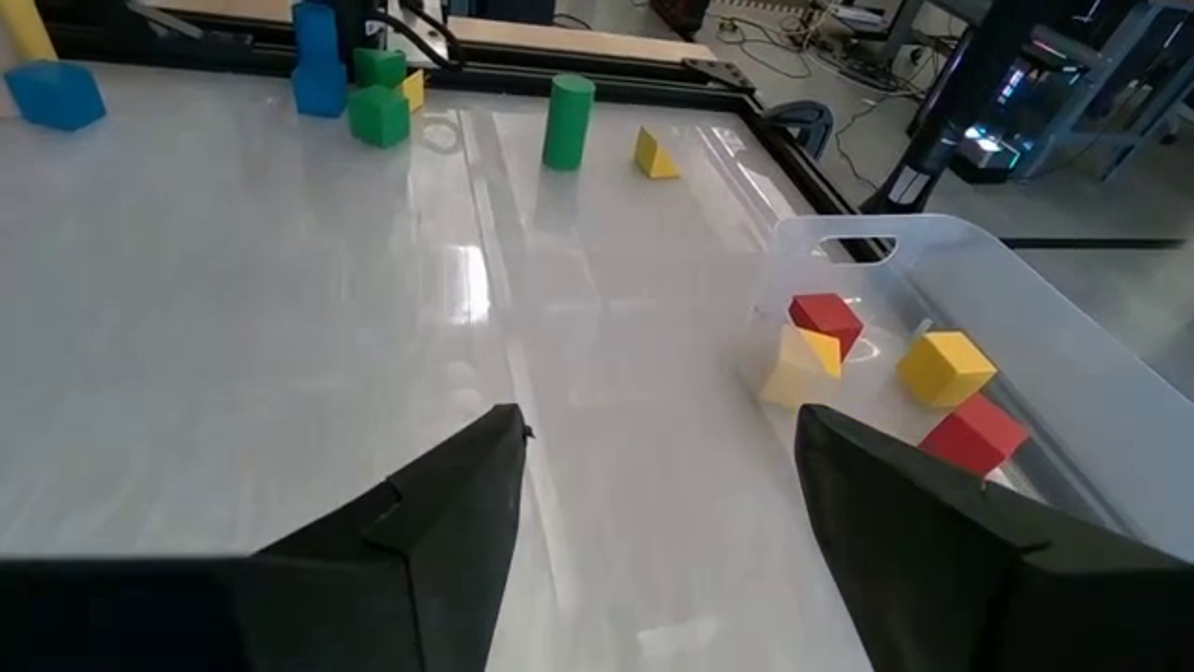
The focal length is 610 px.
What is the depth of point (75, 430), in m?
0.246
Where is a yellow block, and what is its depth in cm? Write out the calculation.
Position in the image: (946, 370)
Edge pixels: (916, 397), (971, 342)
Span in the image = √((971 − 916)² + (397 − 342)²) = 78 px
Physical span ≈ 4.2 cm
Depth = focal length × physical span ÷ span in the image = 610 × 4.2 ÷ 78 = 32.8 cm
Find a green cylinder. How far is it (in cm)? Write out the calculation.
Position in the image: (573, 90)
Edge pixels: (562, 168), (575, 75)
Span in the image = √((575 − 562)² + (168 − 75)²) = 94 px
Physical span ≈ 6.6 cm
Depth = focal length × physical span ÷ span in the image = 610 × 6.6 ÷ 94 = 42.8 cm
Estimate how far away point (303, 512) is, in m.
0.240
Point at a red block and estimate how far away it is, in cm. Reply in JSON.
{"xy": [976, 437], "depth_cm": 29.1}
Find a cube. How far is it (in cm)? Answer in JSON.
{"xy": [51, 84], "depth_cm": 36.9}
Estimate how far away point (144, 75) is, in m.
0.453
